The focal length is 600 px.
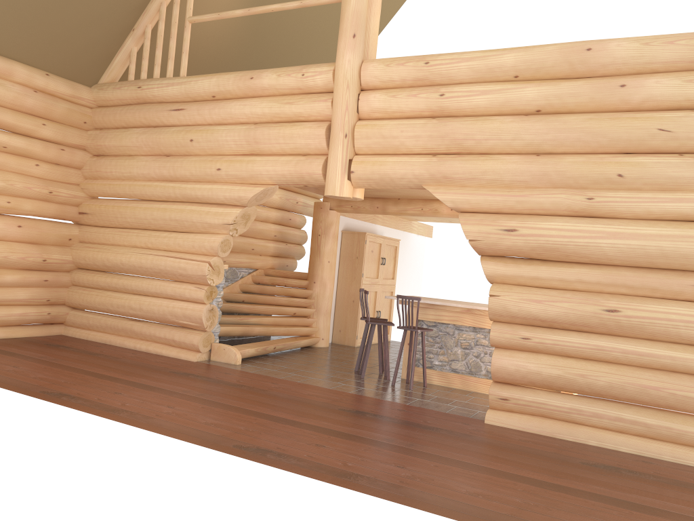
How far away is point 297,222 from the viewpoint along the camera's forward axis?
13.5 metres

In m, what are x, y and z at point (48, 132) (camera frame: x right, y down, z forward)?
(-4.94, -2.11, 9.94)

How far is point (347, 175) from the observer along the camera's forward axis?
26.7 ft

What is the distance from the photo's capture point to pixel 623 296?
21.5ft

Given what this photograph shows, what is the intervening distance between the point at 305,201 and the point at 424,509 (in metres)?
9.92

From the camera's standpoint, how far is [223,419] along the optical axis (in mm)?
6106

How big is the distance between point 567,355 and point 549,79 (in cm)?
323

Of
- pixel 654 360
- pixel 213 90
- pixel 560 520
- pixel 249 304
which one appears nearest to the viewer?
pixel 560 520

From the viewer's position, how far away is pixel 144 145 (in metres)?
9.96

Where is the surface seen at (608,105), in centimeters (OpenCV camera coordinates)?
(294, -174, 675)

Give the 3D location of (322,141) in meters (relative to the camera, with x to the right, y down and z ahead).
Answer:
(-0.33, -1.65, 8.35)

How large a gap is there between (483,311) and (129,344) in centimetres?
567

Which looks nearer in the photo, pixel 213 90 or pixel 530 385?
pixel 530 385

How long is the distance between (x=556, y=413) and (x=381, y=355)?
342 cm

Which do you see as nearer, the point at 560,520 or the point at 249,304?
the point at 560,520

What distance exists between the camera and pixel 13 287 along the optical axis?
32.1 ft

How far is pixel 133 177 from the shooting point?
1009 centimetres

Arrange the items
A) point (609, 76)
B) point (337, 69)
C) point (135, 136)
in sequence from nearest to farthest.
point (609, 76) → point (337, 69) → point (135, 136)

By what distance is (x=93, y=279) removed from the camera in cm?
1033

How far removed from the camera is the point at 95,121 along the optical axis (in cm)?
1063

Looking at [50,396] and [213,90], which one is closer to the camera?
[50,396]

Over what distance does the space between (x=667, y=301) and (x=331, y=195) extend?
4203 millimetres

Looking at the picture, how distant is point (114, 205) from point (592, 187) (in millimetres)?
7610
